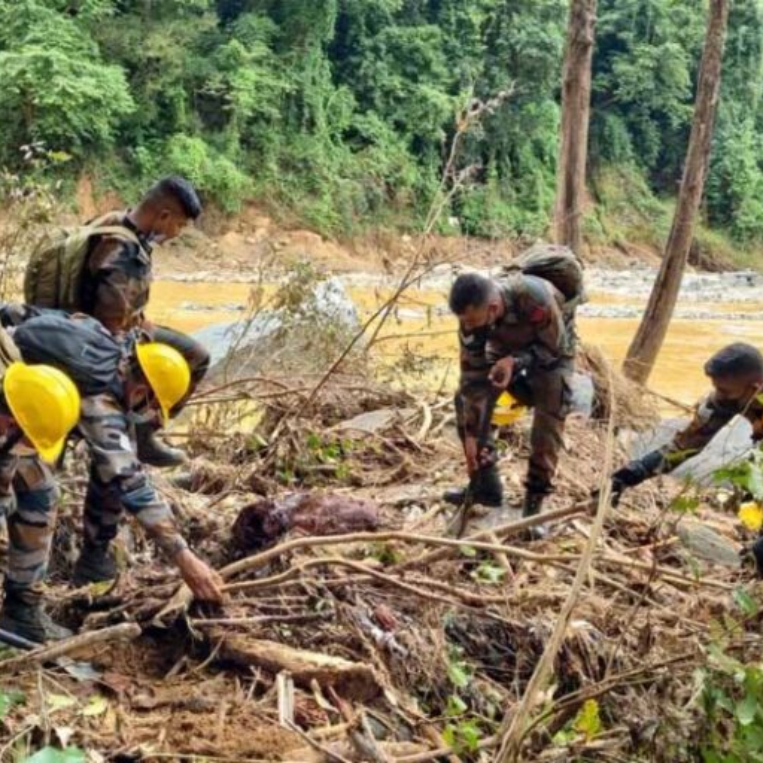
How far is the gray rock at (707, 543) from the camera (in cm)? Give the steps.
Opposite edges: (675, 527), (740, 560)
True span ≈ 34.3 cm
Span in the image = √((740 - 675)² + (560 - 527)²) = 73 px
Focal length ≈ 940 px
Depth = focal length · true span / span in the image = 940 · 34.3 / 73 = 441.7 cm
